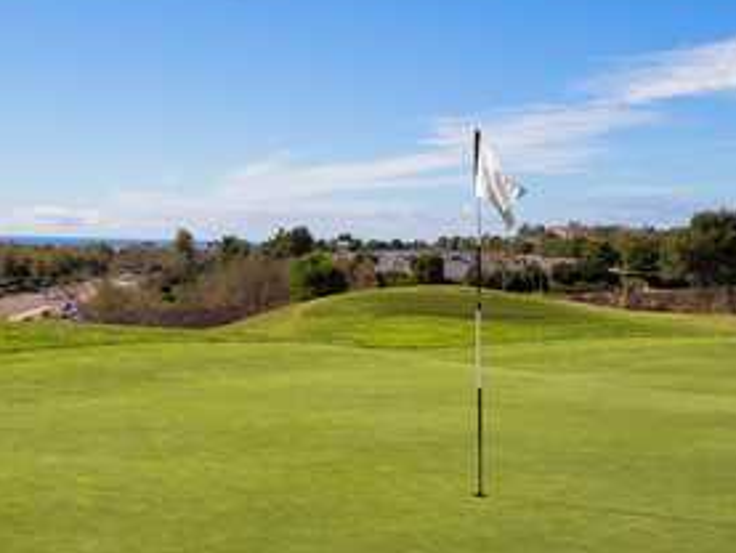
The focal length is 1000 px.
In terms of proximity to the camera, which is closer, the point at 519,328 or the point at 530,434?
the point at 530,434

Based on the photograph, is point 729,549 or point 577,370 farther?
point 577,370

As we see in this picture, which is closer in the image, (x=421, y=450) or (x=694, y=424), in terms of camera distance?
(x=421, y=450)

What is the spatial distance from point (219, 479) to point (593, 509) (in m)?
3.11

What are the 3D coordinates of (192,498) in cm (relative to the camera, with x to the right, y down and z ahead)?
(-139, 176, 789)

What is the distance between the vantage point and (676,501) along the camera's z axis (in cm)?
822

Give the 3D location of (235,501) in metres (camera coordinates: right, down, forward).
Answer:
(-1.05, 1.77, 7.83)

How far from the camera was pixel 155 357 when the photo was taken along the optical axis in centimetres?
1924

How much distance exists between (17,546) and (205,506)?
1527 mm

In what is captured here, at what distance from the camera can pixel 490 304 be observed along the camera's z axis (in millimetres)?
43691

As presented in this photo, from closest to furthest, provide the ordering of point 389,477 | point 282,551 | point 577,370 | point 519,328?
1. point 282,551
2. point 389,477
3. point 577,370
4. point 519,328

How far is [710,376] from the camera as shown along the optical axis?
1895 cm

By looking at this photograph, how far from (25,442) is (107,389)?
4573 millimetres

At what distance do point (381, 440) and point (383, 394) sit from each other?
4.04 m

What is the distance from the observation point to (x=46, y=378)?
15932 mm

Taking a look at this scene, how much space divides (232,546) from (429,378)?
10896mm

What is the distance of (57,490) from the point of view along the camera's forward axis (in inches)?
321

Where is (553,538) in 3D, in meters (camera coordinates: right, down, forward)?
(1.28, 1.81, 6.96)

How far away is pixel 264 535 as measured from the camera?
22.5 ft

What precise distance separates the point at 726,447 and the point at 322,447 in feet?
14.1

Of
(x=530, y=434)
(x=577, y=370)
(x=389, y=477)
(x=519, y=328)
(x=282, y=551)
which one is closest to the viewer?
(x=282, y=551)

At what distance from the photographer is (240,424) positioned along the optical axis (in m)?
11.6

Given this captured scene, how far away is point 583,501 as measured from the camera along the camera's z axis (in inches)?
320
